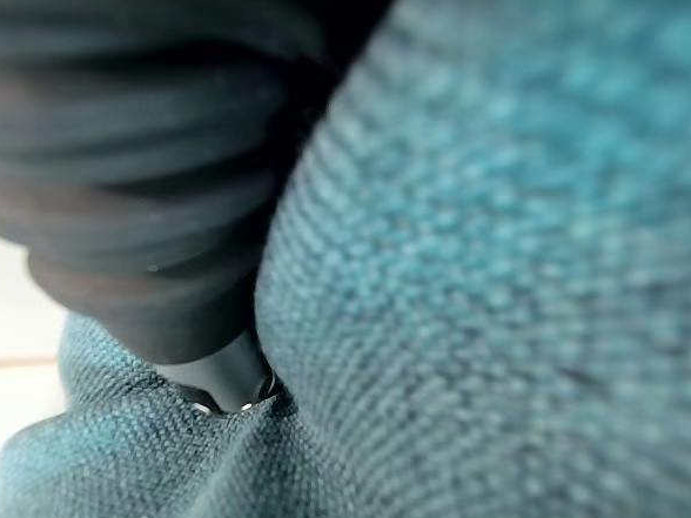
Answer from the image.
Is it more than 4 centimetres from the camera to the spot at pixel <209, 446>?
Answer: yes
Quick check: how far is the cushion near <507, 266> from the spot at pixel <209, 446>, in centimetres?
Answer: About 6.9 centimetres apart.
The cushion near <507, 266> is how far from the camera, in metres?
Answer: Roughly 0.046 metres.
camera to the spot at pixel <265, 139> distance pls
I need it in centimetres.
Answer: I'd say 5.7 centimetres.
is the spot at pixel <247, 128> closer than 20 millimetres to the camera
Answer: no
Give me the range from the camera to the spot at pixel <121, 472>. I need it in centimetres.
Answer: 7.4 centimetres from the camera.
